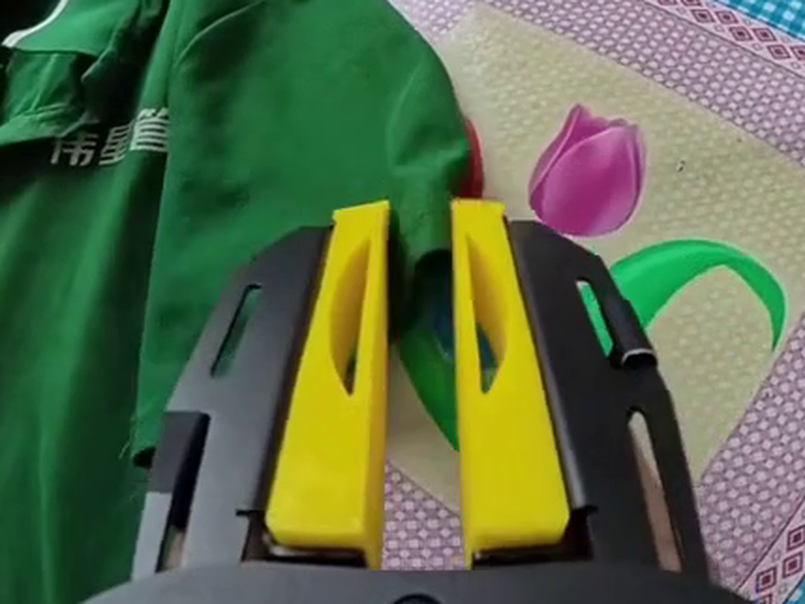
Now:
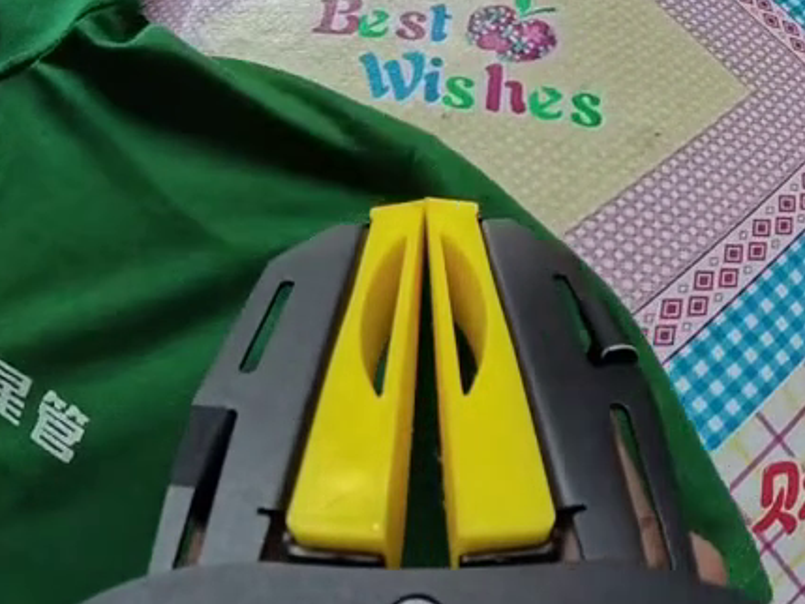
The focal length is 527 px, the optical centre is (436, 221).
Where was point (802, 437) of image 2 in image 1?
out of view
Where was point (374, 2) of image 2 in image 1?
out of view
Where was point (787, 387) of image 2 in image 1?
out of view
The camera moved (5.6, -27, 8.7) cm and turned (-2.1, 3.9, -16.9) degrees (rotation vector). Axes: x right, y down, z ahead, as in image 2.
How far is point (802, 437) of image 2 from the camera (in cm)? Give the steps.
In image 1: out of view, so can't triangulate
Estimated depth ≈ 16.8 cm
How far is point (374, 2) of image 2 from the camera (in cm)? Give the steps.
In image 1: out of view, so can't triangulate
Estimated depth ≈ 24.3 cm
